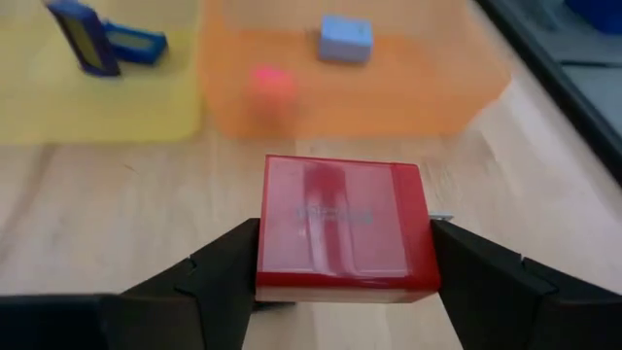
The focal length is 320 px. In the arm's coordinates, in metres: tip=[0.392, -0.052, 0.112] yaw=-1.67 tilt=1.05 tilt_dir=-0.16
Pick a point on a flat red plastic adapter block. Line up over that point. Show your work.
Flat red plastic adapter block: at (342, 226)
Where the gripper would land: (342, 230)
Error right in the picture ≈ -0.002 m
Error up in the picture ≈ -0.004 m
Picture right, in the arm's axes = (cos(yaw), sin(yaw)) = (cos(-1.67), sin(-1.67)) = (-0.099, -0.995)
Picture up, in the arm's axes = (-sin(yaw), cos(yaw)) = (0.995, -0.099)
Move = error right × picture right + error up × picture up = -0.002 × (-0.099, -0.995) + (-0.004) × (0.995, -0.099) = (-0.004, 0.002) m
Target = tip + move = (0.392, -0.052) + (-0.004, 0.002) = (0.388, -0.050) m
Length of the move = √((-0.004)² + 0.002²) = 0.004 m
Lined up before moving (within 0.02 m)? 0.004 < 0.02, so yes
